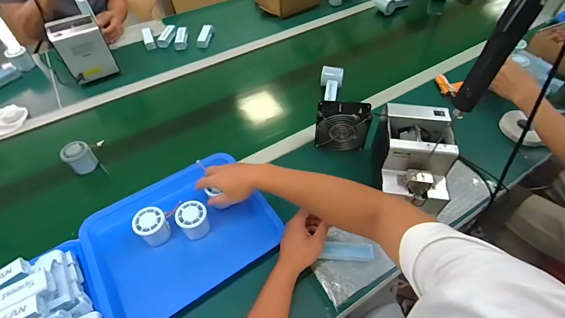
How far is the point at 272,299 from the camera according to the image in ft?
1.679

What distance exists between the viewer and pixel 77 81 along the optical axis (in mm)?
909

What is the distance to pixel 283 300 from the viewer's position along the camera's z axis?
0.515m

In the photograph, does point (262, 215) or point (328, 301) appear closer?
point (328, 301)

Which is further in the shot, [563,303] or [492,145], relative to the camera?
[492,145]

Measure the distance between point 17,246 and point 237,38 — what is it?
1.067 meters

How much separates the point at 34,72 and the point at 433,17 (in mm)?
1682

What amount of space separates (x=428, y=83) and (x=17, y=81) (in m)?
1.266

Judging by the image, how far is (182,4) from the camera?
1.242 metres

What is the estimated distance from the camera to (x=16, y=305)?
444mm

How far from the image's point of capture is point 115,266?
0.573 meters

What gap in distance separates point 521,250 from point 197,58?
1270 millimetres

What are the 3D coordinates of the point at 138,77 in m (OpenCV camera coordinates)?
(-0.477, -0.269, 1.026)

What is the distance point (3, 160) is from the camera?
873 mm

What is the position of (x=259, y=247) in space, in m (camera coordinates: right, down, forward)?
(-0.045, 0.172, 0.601)

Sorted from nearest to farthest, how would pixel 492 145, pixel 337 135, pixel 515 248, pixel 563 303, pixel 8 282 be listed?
pixel 563 303
pixel 8 282
pixel 337 135
pixel 492 145
pixel 515 248

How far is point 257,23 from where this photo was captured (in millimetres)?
1236

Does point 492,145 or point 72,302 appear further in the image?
point 492,145

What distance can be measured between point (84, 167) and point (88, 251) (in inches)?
9.35

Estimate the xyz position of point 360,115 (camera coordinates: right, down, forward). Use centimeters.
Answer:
(16.7, -9.2, 66.0)

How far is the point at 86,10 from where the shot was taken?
38.72 inches

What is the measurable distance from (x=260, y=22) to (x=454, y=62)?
2.406 ft

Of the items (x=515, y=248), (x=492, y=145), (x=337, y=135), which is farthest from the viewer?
(x=515, y=248)
